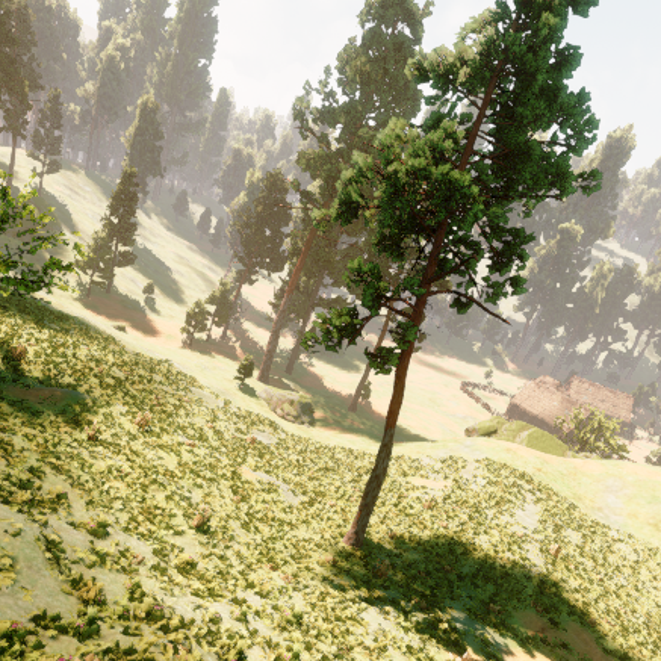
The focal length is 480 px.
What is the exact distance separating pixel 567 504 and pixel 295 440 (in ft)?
65.9

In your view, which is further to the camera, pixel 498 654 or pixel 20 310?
pixel 20 310

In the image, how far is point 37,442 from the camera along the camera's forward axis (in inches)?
572

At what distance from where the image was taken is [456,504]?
28.7m

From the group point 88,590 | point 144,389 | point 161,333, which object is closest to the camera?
point 88,590

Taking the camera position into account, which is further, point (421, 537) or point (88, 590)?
point (421, 537)

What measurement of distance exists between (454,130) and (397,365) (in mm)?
8362

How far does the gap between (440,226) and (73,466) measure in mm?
14935

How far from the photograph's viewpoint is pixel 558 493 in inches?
1369

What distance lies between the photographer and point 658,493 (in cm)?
3537

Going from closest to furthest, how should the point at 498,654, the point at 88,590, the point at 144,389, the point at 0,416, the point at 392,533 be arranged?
the point at 88,590
the point at 498,654
the point at 0,416
the point at 392,533
the point at 144,389

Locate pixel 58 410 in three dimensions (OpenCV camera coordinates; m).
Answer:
(-10.53, 3.15, 18.12)

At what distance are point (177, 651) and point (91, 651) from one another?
1.59m

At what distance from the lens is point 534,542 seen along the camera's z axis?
84.2 feet

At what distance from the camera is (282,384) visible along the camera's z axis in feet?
192

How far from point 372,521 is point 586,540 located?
52.1ft

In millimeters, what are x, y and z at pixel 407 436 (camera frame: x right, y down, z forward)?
(8849, 12440, 55310)

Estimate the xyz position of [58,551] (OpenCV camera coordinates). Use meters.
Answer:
(-6.02, 4.89, 10.05)

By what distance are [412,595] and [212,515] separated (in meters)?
7.79

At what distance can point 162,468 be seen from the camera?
17943 millimetres

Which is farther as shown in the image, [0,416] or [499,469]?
[499,469]

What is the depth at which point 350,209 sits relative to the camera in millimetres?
19626

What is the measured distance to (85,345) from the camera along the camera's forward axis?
27.5 metres
